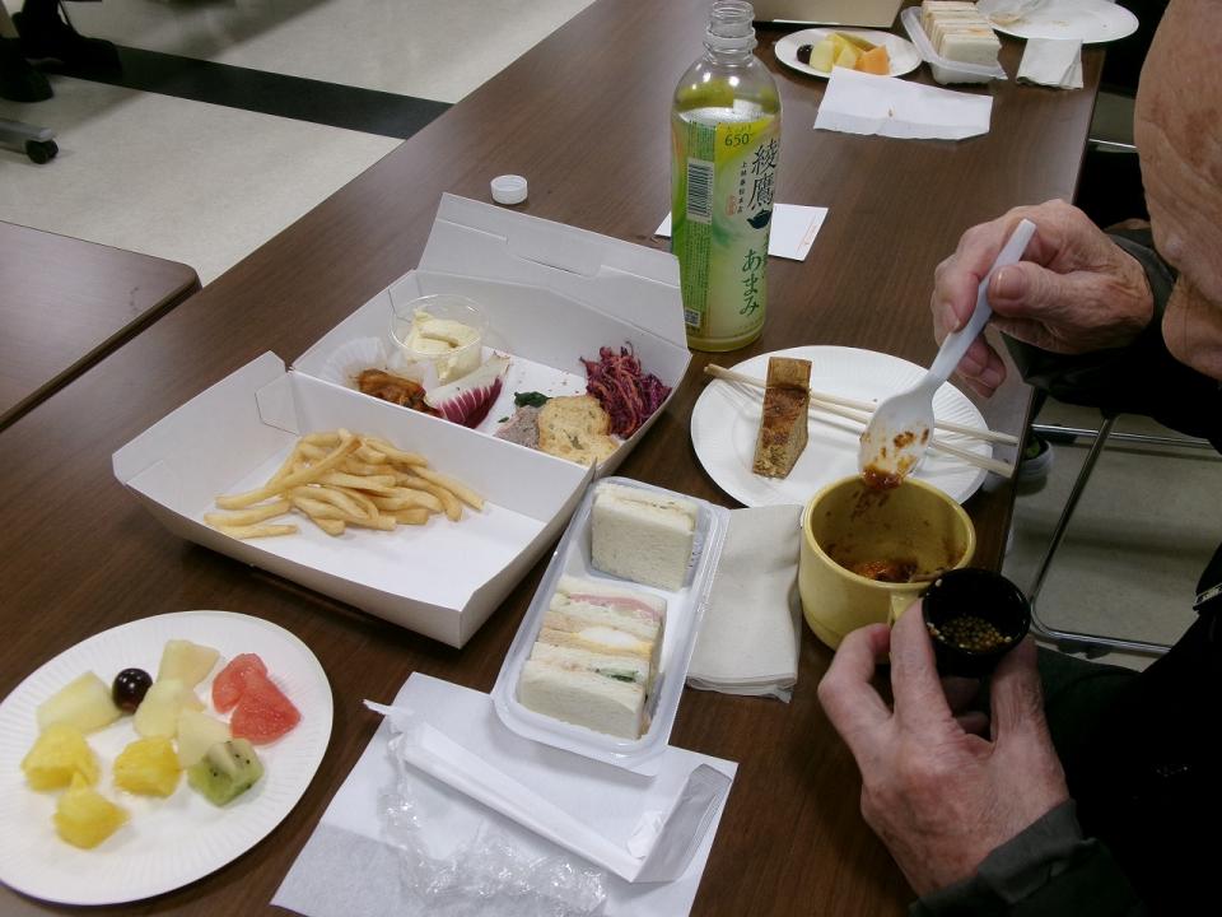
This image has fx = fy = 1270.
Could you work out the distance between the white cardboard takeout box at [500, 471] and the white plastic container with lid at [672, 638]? About 14.2 centimeters
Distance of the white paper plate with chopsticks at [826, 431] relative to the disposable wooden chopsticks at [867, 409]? About 2.7 centimeters
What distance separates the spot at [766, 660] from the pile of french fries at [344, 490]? About 25.0 centimeters
